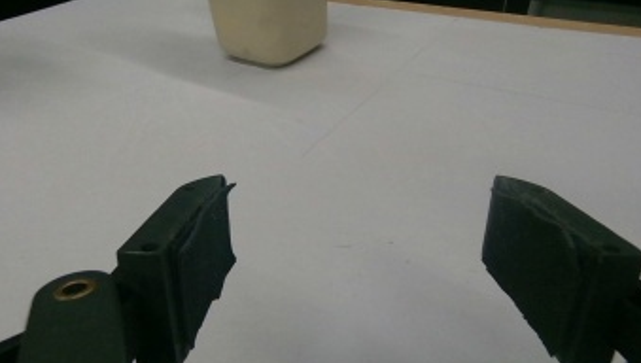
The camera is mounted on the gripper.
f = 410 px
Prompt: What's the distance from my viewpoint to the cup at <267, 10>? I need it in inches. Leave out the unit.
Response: 12.3

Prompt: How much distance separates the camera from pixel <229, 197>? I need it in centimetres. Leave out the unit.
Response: 21.8

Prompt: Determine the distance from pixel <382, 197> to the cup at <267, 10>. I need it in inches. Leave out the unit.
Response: 7.3

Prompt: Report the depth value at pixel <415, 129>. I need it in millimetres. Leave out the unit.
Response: 258

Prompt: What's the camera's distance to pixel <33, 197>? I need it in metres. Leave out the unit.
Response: 0.228

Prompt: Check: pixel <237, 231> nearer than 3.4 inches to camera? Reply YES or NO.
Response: NO.

